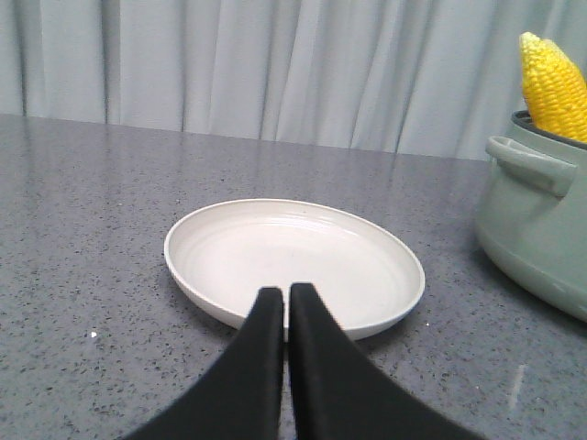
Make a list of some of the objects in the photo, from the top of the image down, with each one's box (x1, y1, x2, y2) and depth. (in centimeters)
1. white curtain: [0, 0, 587, 159], 76.0 cm
2. yellow corn cob: [520, 32, 587, 142], 35.8 cm
3. green pot: [475, 112, 587, 322], 35.4 cm
4. white oval bowl: [164, 199, 425, 339], 37.0 cm

